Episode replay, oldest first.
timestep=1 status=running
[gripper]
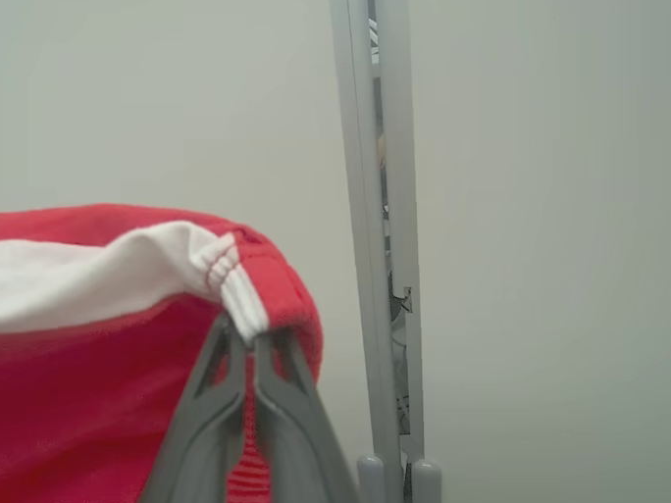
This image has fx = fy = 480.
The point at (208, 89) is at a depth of 61.3 centimeters.
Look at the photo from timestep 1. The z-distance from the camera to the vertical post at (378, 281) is 60.7 centimeters.
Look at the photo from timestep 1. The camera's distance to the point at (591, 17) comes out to 47.8 centimeters.
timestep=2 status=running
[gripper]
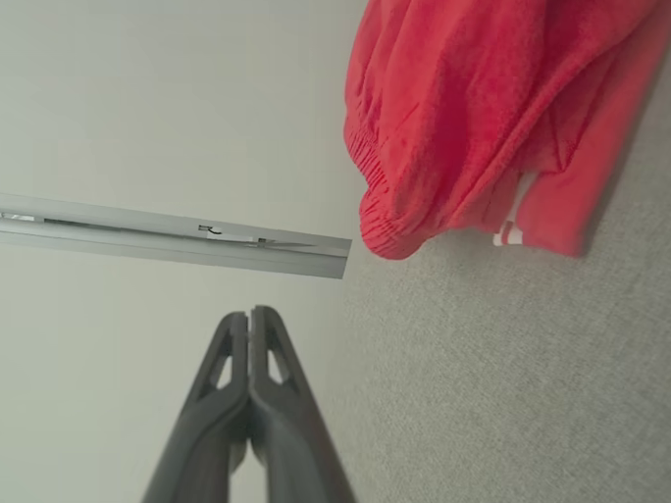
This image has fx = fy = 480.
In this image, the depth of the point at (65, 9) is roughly 60.2 centimeters.
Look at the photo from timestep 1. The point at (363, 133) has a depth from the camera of 57.3 centimeters.
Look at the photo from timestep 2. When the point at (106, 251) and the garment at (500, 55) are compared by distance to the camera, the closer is the garment at (500, 55).
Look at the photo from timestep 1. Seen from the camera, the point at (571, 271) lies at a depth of 53.7 centimeters.
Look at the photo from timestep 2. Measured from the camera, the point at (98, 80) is 63.6 centimeters away.
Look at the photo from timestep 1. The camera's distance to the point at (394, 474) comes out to 64.5 centimeters.
